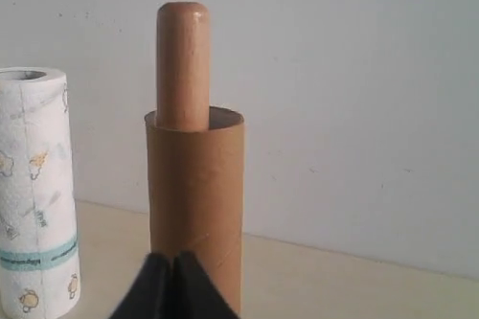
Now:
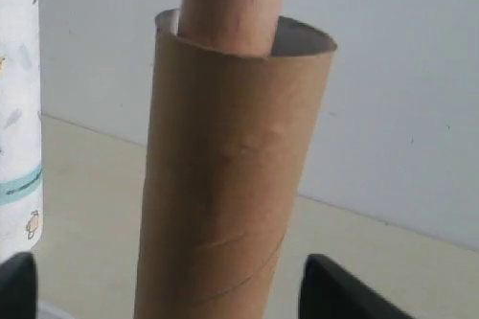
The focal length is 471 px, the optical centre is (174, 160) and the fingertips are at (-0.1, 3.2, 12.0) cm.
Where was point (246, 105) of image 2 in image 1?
[196, 157]
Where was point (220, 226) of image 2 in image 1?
[194, 229]
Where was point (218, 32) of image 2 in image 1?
[176, 120]
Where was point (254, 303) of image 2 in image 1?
[230, 283]
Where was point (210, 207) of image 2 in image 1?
[186, 218]
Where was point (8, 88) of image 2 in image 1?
[50, 175]
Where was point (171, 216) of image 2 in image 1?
[165, 228]
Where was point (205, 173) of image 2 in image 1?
[181, 198]
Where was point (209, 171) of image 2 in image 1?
[182, 197]
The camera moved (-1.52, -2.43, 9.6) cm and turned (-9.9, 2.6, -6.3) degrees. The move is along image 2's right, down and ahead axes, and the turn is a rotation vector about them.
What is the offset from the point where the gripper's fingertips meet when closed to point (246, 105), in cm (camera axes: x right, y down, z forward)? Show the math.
Same point in image 1: (196, 157)
Lens distortion: small
With the camera's turn undone = (196, 157) rotated by (9.9, -2.6, 6.3) degrees = (180, 76)
Parallax in x = 180 - 246 = -66 px
Pixels from centre = 180 - 174 = 6 px
Depth = (focal length × move right - pixels from centre × move ahead) / parallax = (471 × (-1.52) - 6 × 9.6) / (-66) = (-715.92 - 57.6) / (-66) = -773.52 / (-66) = 11.7 cm
Right of the camera = (x - centre x) × depth / focal length = (246 - 174) × 11.7 / 471 = 1.8 cm
Down from the camera = (y - centre y) × depth / focal length = (105 - 160) × 11.7 / 471 = -1.4 cm
From the fingertips = (right, down, depth) - fingertips = (1.8, -1.4, 11.7) - (-0.1, 3.2, 12.0) = (1.9, -4.6, -0.3) cm
Between the fingers? no
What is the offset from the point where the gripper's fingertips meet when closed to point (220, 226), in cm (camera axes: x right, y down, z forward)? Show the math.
Same point in image 1: (194, 229)
Lens distortion: small
With the camera's turn undone = (194, 229) rotated by (9.9, -2.6, 6.3) degrees = (169, 148)
Parallax in y = 148 - 226 = -78 px
Pixels from centre = 148 - 160 = -12 px
Depth = (focal length × move down - pixels from centre × move ahead) / parallax = (471 × (-2.43) - (-12) × 9.6) / (-78) = (-1144.53 - (-115.2)) / (-78) = -1029.33 / (-78) = 13.2 cm
Right of the camera = (x - centre x) × depth / focal length = (220 - 174) × 13.2 / 471 = 1.3 cm
Down from the camera = (y - centre y) × depth / focal length = (226 - 160) × 13.2 / 471 = 1.8 cm
From the fingertips = (right, down, depth) - fingertips = (1.3, 1.8, 13.2) - (-0.1, 3.2, 12.0) = (1.4, -1.4, 1.2) cm
Between the fingers? maybe
